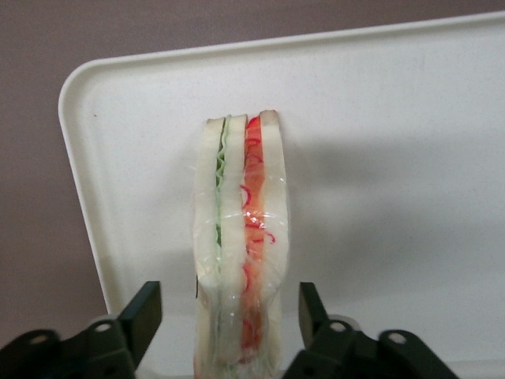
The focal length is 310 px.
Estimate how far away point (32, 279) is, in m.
0.240
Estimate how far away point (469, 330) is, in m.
0.234
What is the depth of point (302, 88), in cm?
19.5
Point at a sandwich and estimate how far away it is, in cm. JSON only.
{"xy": [241, 261], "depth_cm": 13.9}
